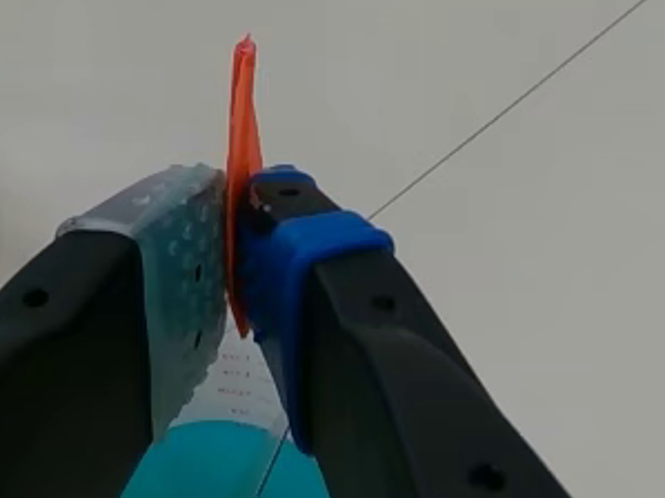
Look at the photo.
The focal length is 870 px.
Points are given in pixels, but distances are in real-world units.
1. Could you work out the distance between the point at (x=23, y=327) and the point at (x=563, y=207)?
10.2 inches.
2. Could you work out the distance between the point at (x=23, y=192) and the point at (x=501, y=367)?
7.3 inches.
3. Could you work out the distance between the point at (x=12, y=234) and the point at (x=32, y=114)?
2.3 inches.
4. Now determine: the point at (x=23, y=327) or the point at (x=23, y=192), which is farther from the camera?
The point at (x=23, y=192).
